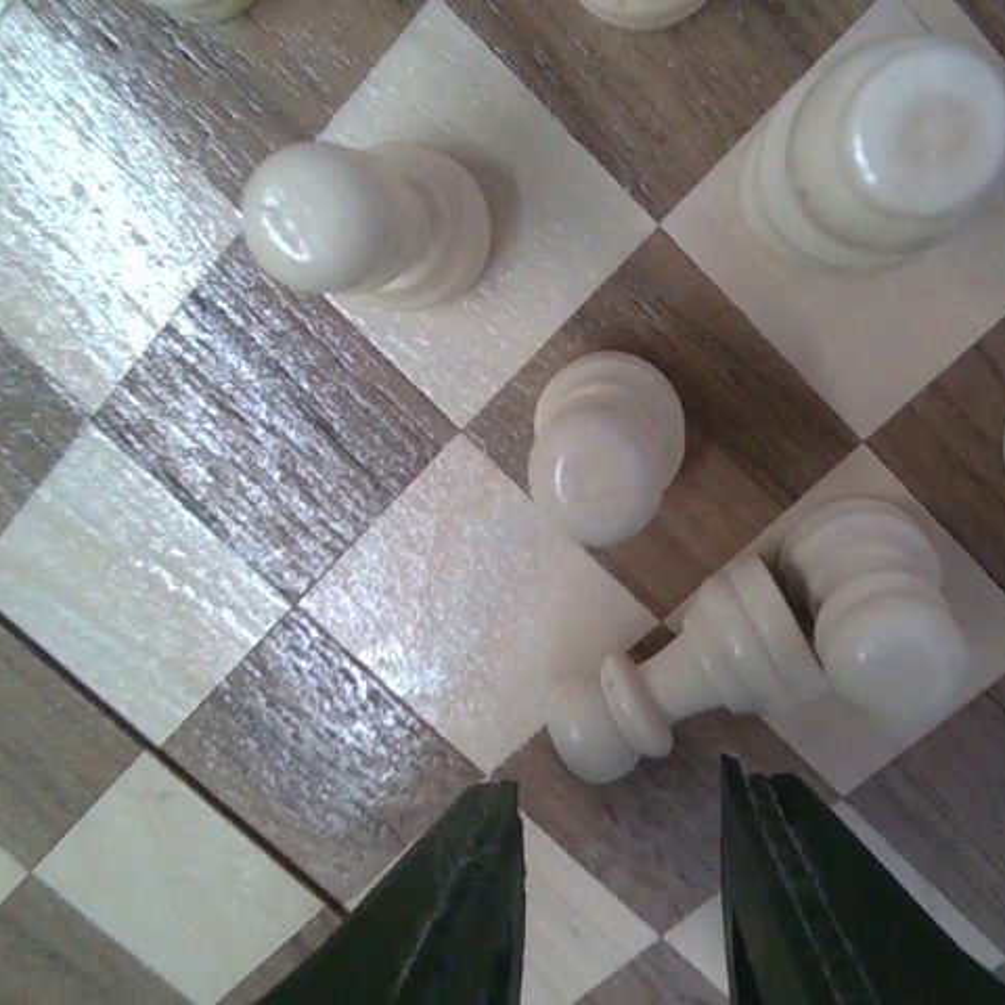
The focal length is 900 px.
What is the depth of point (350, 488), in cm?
10.0
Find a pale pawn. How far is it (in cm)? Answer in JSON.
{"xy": [608, 423], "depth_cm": 7.0}
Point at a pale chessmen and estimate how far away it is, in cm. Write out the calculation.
Location: (367, 225)
Endpoints: (364, 299), (368, 149)
Size in pixels = √((368 − 364)² + (299 − 149)²) = 150 px
True size ≈ 1.1 cm
Distance = focal length × true size / size in pixels = 900 × 1.1 / 150 = 6.6 cm
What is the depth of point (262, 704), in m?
0.109
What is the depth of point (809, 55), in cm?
8.4
